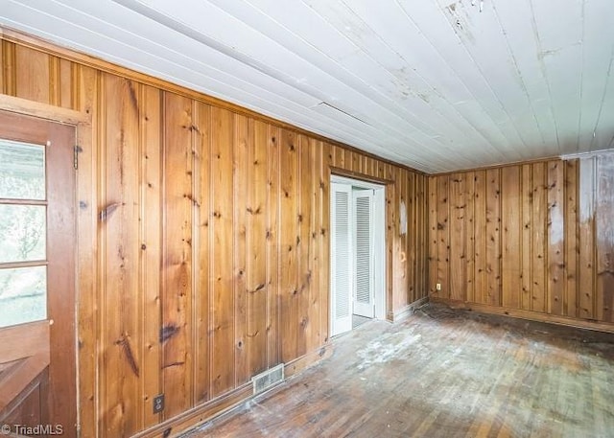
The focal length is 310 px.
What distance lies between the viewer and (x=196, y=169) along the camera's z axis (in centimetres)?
227

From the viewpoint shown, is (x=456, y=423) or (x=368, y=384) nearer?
(x=456, y=423)

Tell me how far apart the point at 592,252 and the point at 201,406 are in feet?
16.8

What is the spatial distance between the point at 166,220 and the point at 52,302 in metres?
0.74

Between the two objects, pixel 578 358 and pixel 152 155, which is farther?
pixel 578 358

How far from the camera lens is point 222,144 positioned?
2.43 m

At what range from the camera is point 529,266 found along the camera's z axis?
474 centimetres

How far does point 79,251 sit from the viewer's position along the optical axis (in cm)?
175

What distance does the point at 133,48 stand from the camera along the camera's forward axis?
1.67 meters

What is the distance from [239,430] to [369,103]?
2588 mm

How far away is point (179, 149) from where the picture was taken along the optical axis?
218cm

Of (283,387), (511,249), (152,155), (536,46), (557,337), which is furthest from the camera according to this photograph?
(511,249)

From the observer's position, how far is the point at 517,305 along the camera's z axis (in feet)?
15.8

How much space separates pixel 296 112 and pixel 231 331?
6.11 ft

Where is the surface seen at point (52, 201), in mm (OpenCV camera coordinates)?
(-1351, -92, 1664)

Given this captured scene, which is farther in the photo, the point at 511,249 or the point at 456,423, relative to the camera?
the point at 511,249

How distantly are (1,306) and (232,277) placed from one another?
1.33 meters

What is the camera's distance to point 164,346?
2.10 meters

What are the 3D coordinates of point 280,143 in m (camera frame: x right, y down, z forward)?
(-0.24, -0.70, 2.90)

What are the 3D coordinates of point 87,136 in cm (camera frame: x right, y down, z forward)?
(-125, -47, 179)

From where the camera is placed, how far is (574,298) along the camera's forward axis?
439cm

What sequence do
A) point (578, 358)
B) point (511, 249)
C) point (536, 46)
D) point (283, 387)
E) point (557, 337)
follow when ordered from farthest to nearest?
1. point (511, 249)
2. point (557, 337)
3. point (578, 358)
4. point (283, 387)
5. point (536, 46)

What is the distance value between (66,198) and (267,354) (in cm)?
194
